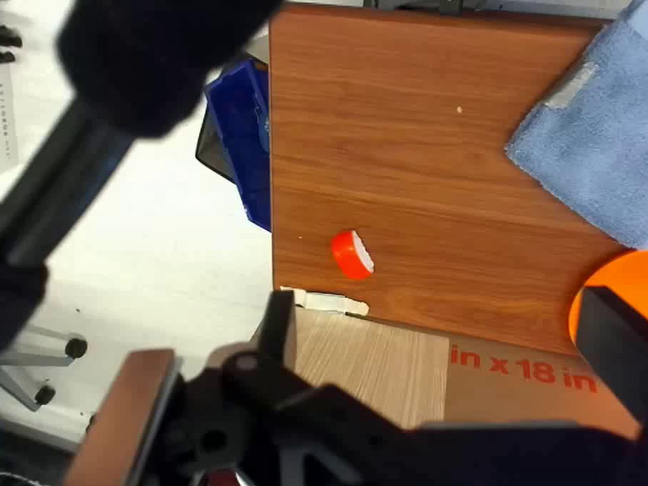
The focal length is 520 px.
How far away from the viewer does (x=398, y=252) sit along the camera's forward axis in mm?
590

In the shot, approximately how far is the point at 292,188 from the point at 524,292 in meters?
0.284

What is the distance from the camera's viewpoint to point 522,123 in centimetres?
48.0

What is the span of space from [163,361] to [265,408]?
0.029m

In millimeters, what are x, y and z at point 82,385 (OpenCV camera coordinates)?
(-1050, 621, 2338)

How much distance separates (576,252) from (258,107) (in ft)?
2.672

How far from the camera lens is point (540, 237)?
1.736 feet

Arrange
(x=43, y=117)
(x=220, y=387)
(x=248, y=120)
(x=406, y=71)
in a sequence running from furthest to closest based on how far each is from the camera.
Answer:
(x=43, y=117), (x=248, y=120), (x=406, y=71), (x=220, y=387)

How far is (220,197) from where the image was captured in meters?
1.641

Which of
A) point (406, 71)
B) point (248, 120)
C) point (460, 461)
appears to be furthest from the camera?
point (248, 120)

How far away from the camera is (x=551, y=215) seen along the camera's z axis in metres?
0.515

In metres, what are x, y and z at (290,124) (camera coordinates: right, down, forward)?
(-0.035, -0.124, 0.552)

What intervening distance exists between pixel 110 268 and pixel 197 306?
1.123ft

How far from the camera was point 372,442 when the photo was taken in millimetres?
82

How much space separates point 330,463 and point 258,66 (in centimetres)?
112.8

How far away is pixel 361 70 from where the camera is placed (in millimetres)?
503

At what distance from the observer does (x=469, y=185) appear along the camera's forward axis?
1.719 ft

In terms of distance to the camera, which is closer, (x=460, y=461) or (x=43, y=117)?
(x=460, y=461)

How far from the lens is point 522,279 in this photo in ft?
1.835

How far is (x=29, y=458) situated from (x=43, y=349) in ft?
2.235

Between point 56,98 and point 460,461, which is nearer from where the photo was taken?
point 460,461

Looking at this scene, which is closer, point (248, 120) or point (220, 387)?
point (220, 387)

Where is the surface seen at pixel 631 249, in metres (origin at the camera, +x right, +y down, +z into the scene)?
(0.307, 0.006, 0.508)
